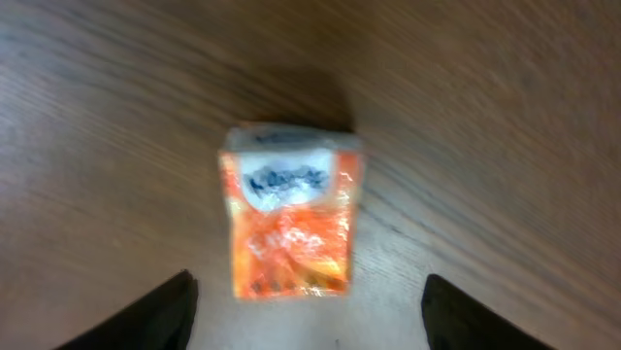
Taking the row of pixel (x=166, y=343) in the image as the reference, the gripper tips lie above it.
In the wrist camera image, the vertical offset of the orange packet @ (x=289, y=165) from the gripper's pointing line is 2.5 cm up.
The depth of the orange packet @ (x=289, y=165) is 11.9 cm.
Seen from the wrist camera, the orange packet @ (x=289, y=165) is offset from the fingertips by 0.7 cm left.
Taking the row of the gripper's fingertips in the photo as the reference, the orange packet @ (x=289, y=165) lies above it.
